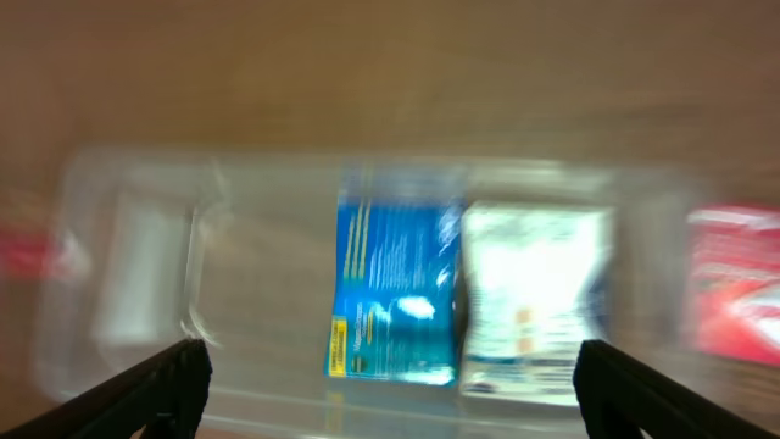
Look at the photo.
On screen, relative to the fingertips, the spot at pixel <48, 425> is lower.
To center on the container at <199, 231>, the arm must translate left.
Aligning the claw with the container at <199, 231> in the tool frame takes 141 millimeters to the left and 60 millimeters down.
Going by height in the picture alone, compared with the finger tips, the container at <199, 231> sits higher.
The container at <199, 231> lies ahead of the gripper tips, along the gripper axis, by 191 millimeters.
